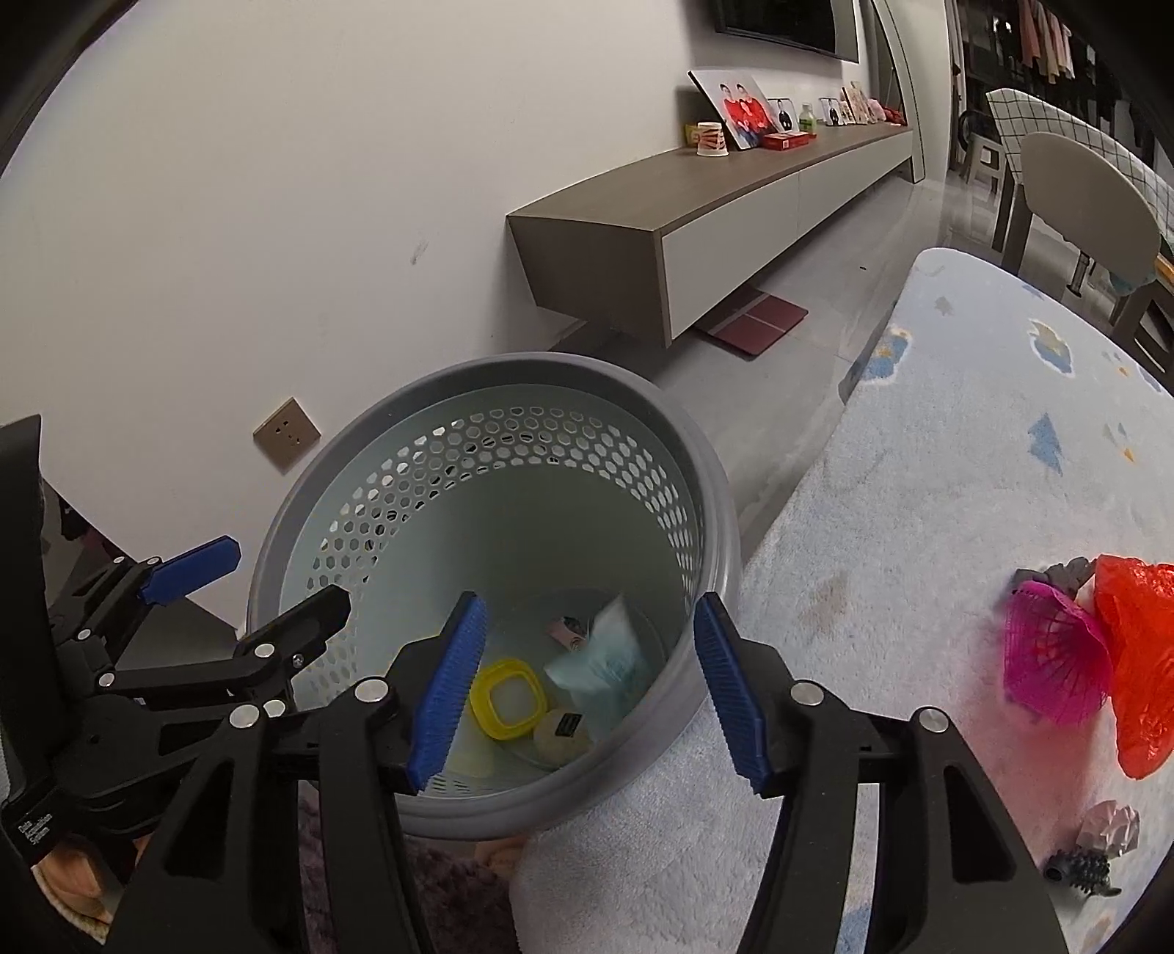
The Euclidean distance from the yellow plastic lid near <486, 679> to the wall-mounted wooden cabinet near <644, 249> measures 56.4cm.
